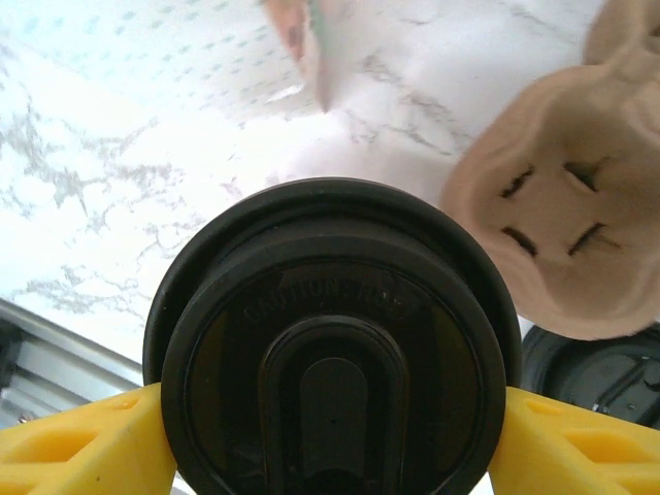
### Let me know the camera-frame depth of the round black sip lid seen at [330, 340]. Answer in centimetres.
7.9 cm

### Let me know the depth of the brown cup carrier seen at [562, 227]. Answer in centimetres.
21.3 cm

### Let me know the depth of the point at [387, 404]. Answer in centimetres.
8.1 cm

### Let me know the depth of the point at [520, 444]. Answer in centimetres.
7.5 cm

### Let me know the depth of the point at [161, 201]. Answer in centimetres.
30.4 cm

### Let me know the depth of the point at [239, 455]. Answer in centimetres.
8.5 cm

